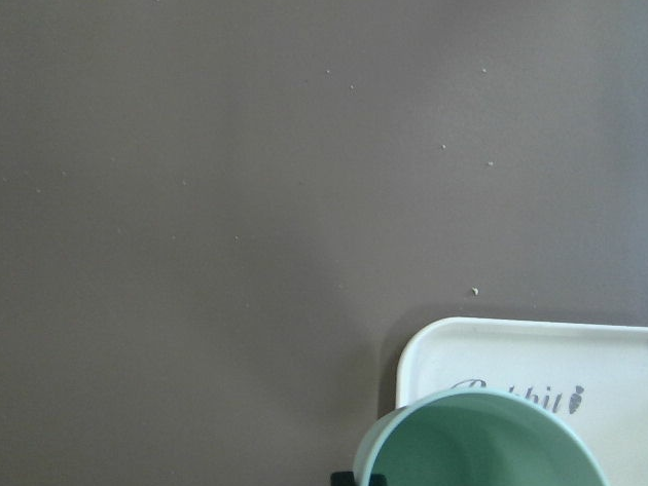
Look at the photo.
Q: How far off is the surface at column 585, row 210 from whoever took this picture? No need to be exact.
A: Roughly 29 cm.
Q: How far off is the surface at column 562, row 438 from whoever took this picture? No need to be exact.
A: Roughly 19 cm.
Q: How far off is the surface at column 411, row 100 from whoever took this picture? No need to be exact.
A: Roughly 29 cm.
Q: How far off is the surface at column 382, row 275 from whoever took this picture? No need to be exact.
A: Roughly 27 cm.
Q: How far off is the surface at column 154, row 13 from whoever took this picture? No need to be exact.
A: Roughly 27 cm.
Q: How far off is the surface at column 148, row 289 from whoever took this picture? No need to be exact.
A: Roughly 25 cm.
